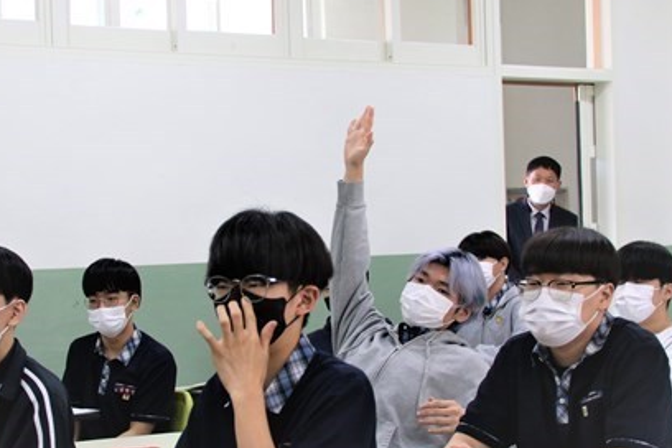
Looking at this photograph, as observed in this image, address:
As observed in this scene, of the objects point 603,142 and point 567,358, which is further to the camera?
point 603,142

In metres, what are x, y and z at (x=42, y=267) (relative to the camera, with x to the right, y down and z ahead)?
(-1.36, 0.20, 5.92)

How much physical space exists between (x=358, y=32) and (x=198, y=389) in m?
2.44

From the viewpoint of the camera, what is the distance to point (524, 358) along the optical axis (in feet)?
9.81

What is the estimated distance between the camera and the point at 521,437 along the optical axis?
2944mm

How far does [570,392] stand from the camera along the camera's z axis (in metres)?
2.87

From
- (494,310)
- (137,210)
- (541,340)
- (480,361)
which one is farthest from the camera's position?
(137,210)

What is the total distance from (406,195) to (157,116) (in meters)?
1.52

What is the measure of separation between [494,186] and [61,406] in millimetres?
4812

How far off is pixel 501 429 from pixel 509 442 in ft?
0.14

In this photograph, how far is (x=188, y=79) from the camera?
6.40 meters

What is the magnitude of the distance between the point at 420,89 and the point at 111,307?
9.02 feet

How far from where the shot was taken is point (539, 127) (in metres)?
11.4

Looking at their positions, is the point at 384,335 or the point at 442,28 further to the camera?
the point at 442,28

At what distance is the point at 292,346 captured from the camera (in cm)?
229

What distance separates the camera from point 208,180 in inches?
254

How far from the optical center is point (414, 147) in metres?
7.13

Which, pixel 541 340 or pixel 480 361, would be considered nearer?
pixel 541 340

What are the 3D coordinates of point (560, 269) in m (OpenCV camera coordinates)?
(0.52, 0.11, 3.03)

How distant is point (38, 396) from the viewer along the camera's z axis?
9.42 ft

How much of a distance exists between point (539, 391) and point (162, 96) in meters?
3.78

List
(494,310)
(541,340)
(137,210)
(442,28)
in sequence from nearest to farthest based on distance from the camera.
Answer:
1. (541,340)
2. (494,310)
3. (137,210)
4. (442,28)

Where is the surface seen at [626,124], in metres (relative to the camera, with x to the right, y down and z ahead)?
(1.77, -0.61, 7.98)
